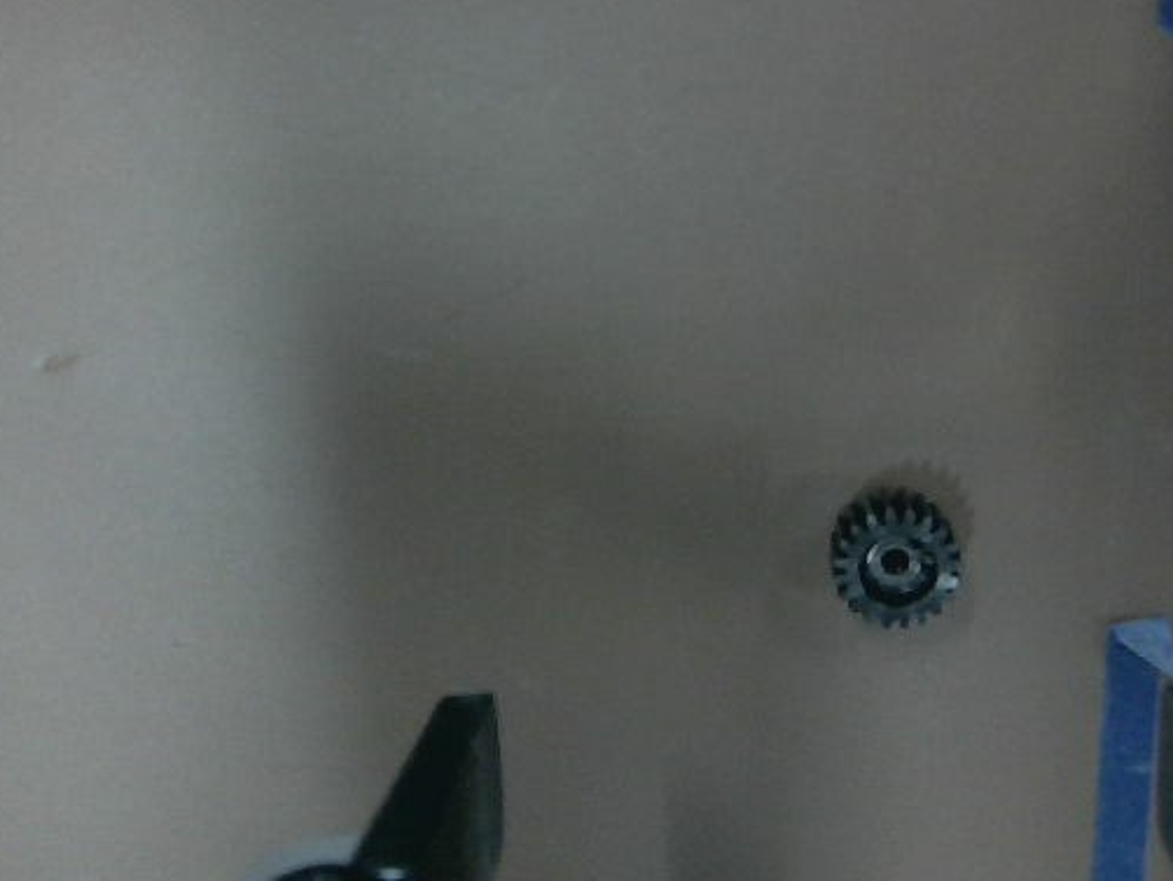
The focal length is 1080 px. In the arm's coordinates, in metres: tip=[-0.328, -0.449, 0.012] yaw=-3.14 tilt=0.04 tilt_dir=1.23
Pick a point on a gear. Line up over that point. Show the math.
Gear: at (896, 552)
Where the gripper would land: (811, 614)
Error right in the picture: about 0.015 m
Error up in the picture: about 0.012 m
Picture right, in the arm's axes = (cos(yaw), sin(yaw)) = (cos(-3.14), sin(-3.14)) = (-1.000, -0.002)
Picture up, in the arm's axes = (-sin(yaw), cos(yaw)) = (0.002, -1.000)
Move = error right * picture right + error up * picture up = 0.015 * (-1.000, -0.002) + 0.012 * (0.002, -1.000) = (-0.015, -0.012) m
New position = tip + move = (-0.328, -0.449) + (-0.015, -0.012) = (-0.343, -0.461) m
Distance to move = sqrt((-0.015)^2 + (-0.012)^2) = 0.019 m
Lined up to begin with (within 0.02 m)? 0.019 < 0.02, so yes
